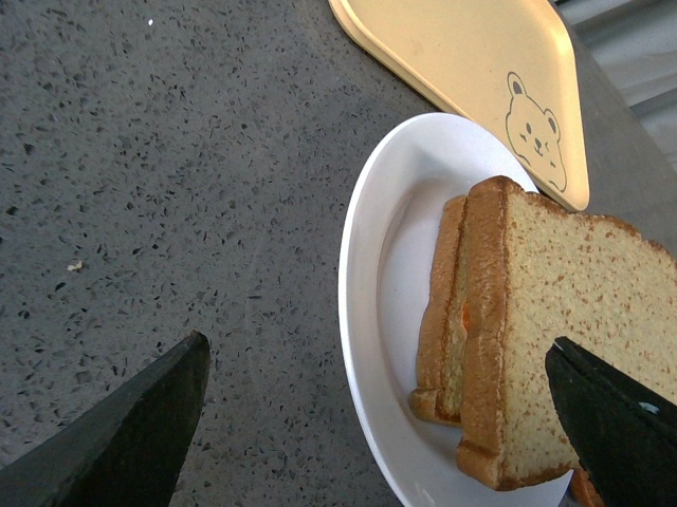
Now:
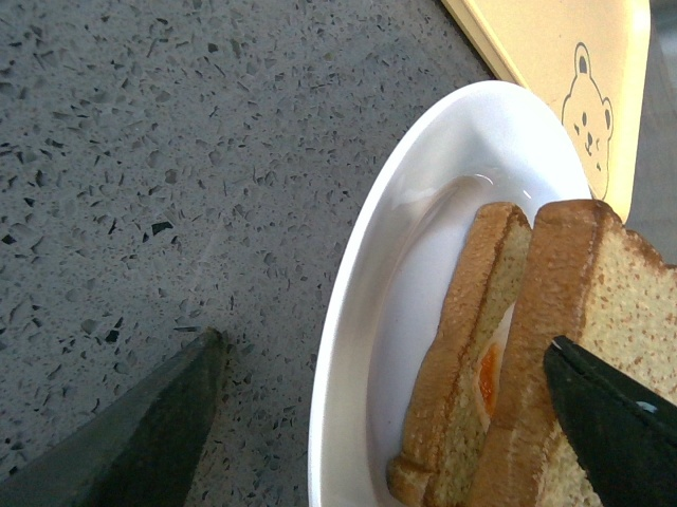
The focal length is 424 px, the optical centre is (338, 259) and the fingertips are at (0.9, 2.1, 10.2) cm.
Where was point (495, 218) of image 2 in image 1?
[455, 208]
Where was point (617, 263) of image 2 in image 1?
[524, 213]
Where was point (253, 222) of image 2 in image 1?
[283, 229]
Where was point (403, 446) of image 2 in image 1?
[418, 381]
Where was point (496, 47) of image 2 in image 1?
[432, 89]
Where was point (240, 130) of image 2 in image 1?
[267, 172]
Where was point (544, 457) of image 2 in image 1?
[499, 344]
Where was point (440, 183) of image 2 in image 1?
[403, 189]
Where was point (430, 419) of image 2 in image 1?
[432, 355]
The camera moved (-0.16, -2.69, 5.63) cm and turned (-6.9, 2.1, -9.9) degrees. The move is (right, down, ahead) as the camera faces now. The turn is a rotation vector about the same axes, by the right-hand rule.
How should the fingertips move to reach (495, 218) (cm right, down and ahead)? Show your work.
In image 1: (455, 208)
Lens distortion: small
With the camera's turn undone = (455, 208) rotated by (6.9, -2.1, 9.9) degrees = (452, 176)
Shift in x = 452 - 495 = -43 px
Pixels from centre = 452 - 338 = 114 px
Depth = (focal length * move right - pixels from centre * move ahead) / shift = (424 * (-0.16) - 114 * 5.63) / (-43) = (-67.84 - 641.82) / (-43) = -709.66 / (-43) = 16.5 cm
Right of the camera = (x - centre x) * depth / focal length = (495 - 338) * 16.5 / 424 = 6.1 cm
Down from the camera = (y - centre y) * depth / focal length = (218 - 259) * 16.5 / 424 = -1.6 cm
From the fingertips = (right, down, depth) - fingertips = (6.1, -1.6, 16.5) - (0.9, 2.1, 10.2) = (5.2, -3.7, 6.3) cm
Between the fingers? no
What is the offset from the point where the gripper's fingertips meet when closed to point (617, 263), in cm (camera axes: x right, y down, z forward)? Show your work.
In image 1: (524, 213)
Lens distortion: small
With the camera's turn undone = (524, 213) rotated by (6.9, -2.1, 9.9) degrees = (518, 193)
Shift in x = 518 - 617 = -99 px
Pixels from centre = 518 - 338 = 180 px
Depth = (focal length * move right - pixels from centre * move ahead) / shift = (424 * (-0.16) - 180 * 5.63) / (-99) = (-67.84 - 1013.4) / (-99) = -1081.24 / (-99) = 10.9 cm
Right of the camera = (x - centre x) * depth / focal length = (617 - 338) * 10.9 / 424 = 7.2 cm
Down from the camera = (y - centre y) * depth / focal length = (263 - 259) * 10.9 / 424 = 0.1 cm
From the fingertips = (right, down, depth) - fingertips = (7.2, 0.1, 10.9) - (0.9, 2.1, 10.2) = (6.3, -2.0, 0.7) cm
Between the fingers? no
